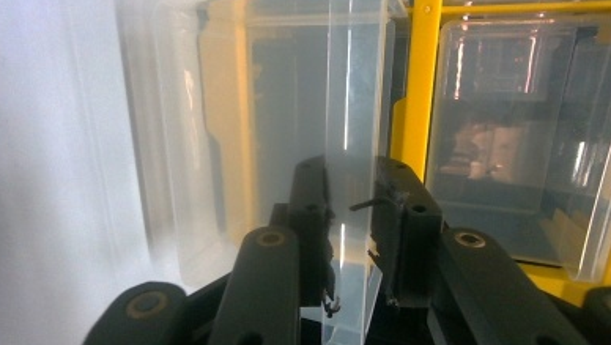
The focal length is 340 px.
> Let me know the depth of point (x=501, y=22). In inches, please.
5.8
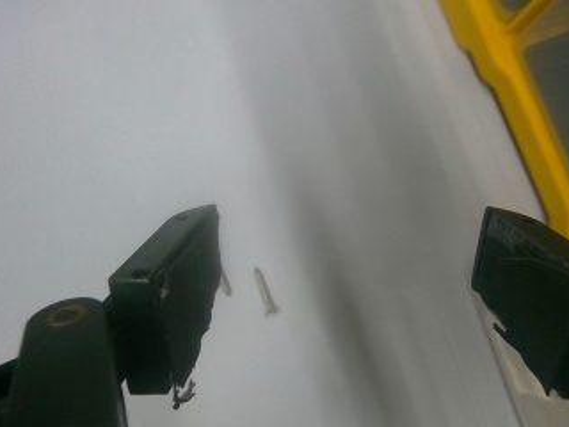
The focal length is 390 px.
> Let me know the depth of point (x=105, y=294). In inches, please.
7.7
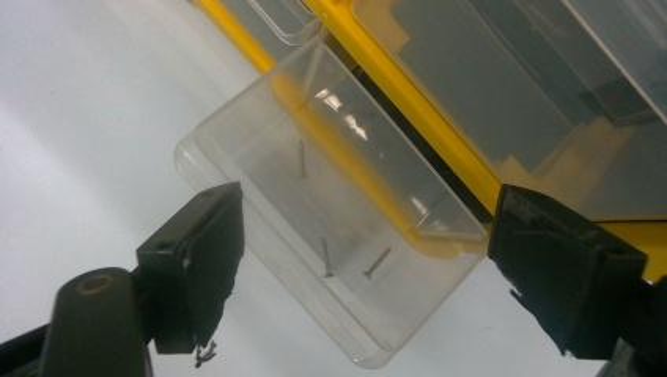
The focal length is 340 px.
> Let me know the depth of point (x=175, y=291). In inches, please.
2.6
